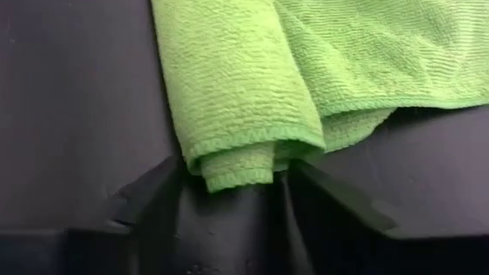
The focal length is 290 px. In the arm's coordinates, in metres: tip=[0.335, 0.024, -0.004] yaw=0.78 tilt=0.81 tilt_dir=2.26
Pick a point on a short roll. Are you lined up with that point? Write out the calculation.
Short roll: pixel (226, 91)
Spot straight below the gripper: (237, 167)
Offset right in the image ≈ -0.006 m
Offset up in the image ≈ 0.020 m
Image right, in the arm's axes = (cos(yaw), sin(yaw)) = (cos(0.78), sin(0.78)) = (0.711, 0.703)
Image up, in the arm's axes = (-sin(yaw), cos(yaw)) = (-0.703, 0.711)
Move = offset right · image right + offset up · image up = -0.006 · (0.711, 0.703) + 0.020 · (-0.703, 0.711) = (-0.018, 0.010) m
Goal = tip + move = (0.335, 0.024) + (-0.018, 0.010) = (0.317, 0.034) m
Length of the move = √((-0.018)² + 0.010²) = 0.021 m
Lined up (within 0.02 m)? 0.021 ≥ 0.02, so no
